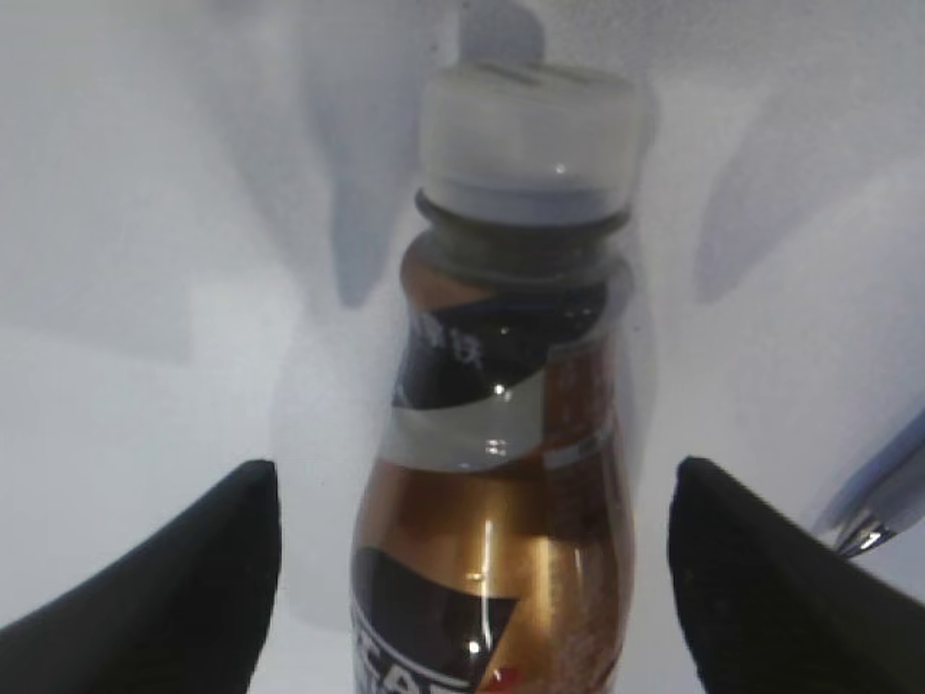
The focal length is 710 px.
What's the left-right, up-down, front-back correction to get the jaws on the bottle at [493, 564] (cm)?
Right by 0.3 cm, down by 0.5 cm and back by 0.7 cm
